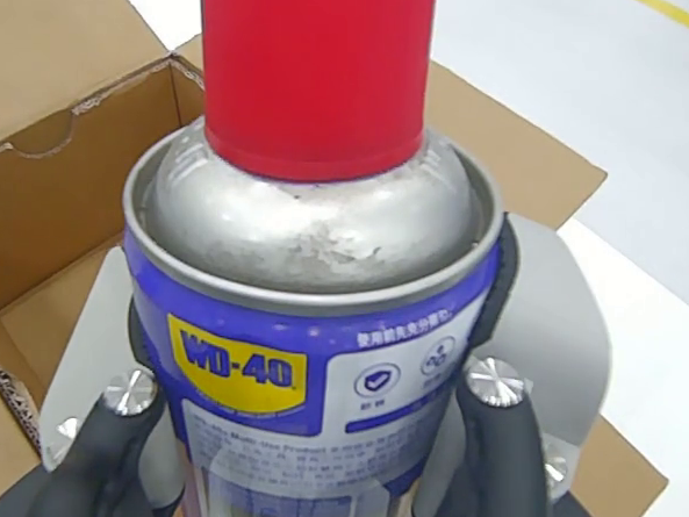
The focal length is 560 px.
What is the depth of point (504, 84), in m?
1.712
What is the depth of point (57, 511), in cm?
7.1
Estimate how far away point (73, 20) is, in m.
0.424
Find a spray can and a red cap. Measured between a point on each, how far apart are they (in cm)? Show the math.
Spray can: at (313, 248), depth ≈ 7.6 cm
Red cap: at (317, 21), depth ≈ 6.7 cm
Offset in the image plane ≈ 2.8 cm
Depth offset = 7.6 - 6.7 = 0.9 cm
Distance = √(offset in the image plane² + depth offset²) = √(2.8² + 0.9²) = 2.9 cm
